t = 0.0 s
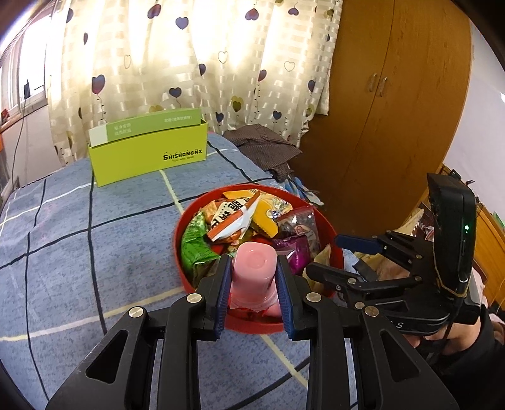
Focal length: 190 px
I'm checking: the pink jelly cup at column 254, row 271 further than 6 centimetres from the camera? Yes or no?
yes

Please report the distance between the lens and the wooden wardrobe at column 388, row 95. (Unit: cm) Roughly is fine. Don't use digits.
fifty-six centimetres

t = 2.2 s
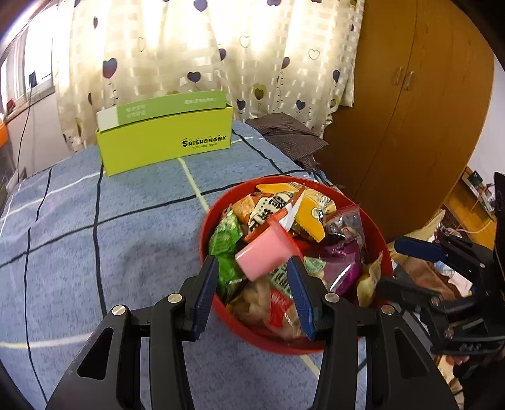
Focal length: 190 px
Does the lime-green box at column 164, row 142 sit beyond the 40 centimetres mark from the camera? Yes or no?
no

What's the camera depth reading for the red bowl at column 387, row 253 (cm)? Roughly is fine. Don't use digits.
nineteen centimetres

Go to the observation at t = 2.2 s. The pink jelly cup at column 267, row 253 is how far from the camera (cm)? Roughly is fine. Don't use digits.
fourteen centimetres

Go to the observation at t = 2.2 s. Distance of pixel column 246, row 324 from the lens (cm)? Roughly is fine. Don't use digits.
fourteen centimetres

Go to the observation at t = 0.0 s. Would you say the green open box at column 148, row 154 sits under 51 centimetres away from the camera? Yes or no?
yes

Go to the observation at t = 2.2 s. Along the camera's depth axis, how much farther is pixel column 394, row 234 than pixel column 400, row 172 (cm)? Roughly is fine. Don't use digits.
eleven centimetres

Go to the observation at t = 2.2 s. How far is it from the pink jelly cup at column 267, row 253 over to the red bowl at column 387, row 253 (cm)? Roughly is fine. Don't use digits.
sixteen centimetres

